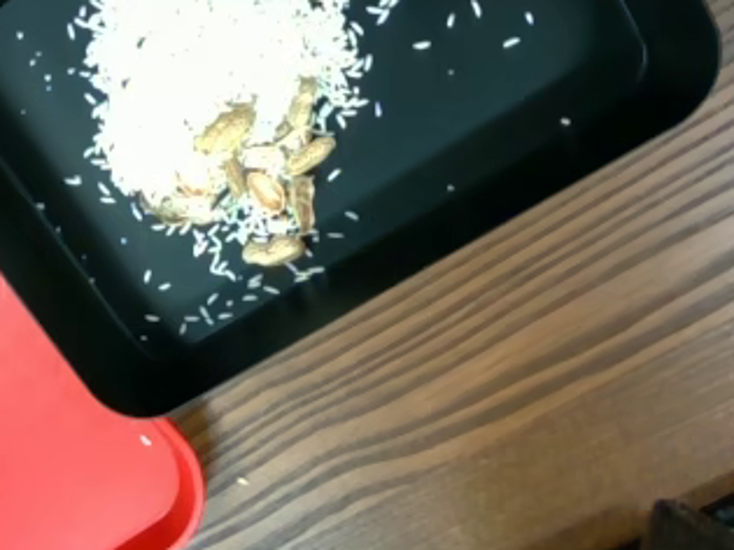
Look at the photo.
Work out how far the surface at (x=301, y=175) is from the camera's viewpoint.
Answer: About 31.2 centimeters
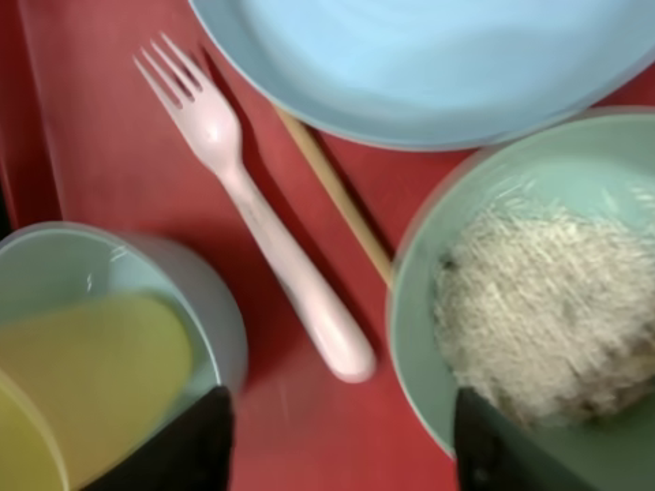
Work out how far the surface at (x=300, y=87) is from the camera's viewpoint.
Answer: About 16.5 centimeters
